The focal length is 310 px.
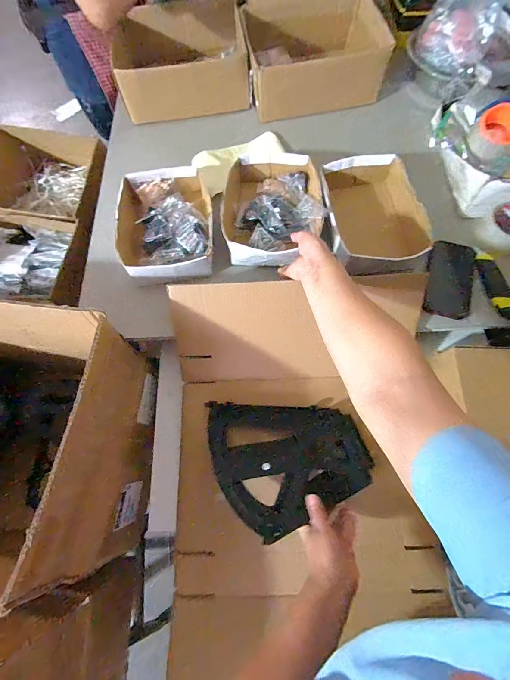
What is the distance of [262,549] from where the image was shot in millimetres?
517

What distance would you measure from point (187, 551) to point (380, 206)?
0.776 metres

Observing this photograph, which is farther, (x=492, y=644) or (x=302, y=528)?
(x=302, y=528)

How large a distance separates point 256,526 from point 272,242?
507 millimetres

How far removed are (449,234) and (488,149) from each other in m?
0.184

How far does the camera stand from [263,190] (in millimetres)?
658

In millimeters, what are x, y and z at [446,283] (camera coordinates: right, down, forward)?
(377, -114, 618)

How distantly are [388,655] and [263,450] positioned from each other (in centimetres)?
32.2

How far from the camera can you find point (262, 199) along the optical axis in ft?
2.100

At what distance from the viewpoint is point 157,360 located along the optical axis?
667 mm

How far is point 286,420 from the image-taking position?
588mm

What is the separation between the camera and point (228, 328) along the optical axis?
57.0 cm

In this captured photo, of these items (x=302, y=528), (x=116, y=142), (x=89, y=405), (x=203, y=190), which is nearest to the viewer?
(x=302, y=528)

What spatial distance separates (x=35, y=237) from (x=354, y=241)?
2.830 ft

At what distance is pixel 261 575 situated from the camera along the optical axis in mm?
504

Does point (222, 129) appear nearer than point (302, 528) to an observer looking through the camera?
No

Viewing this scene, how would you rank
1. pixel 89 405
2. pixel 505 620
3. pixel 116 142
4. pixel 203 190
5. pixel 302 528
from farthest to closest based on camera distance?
1. pixel 116 142
2. pixel 203 190
3. pixel 89 405
4. pixel 302 528
5. pixel 505 620

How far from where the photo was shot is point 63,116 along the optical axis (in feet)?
6.878

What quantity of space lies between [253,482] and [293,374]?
20.2 cm

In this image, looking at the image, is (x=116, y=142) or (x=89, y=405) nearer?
(x=89, y=405)

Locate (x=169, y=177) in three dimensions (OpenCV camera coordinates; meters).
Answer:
(-0.189, -0.360, 0.674)

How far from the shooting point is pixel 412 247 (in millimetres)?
643

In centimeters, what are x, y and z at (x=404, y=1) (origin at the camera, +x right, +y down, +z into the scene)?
(40.0, -91.0, 80.8)
